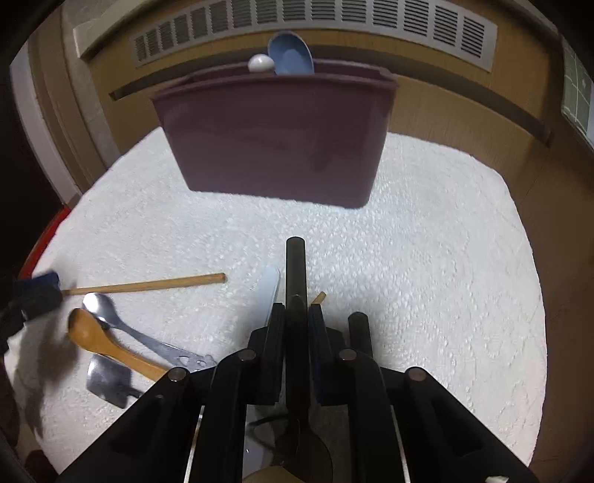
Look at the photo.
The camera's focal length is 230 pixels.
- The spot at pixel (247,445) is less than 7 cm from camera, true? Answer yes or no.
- No
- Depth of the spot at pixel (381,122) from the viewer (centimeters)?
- 11.8 cm
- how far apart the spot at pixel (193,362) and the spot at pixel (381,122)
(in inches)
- 7.3 in
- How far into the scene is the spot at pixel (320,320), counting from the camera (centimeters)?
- 10.4 cm
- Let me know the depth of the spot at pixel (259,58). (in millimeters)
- 129 mm
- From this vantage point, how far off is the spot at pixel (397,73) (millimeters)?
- 205 mm
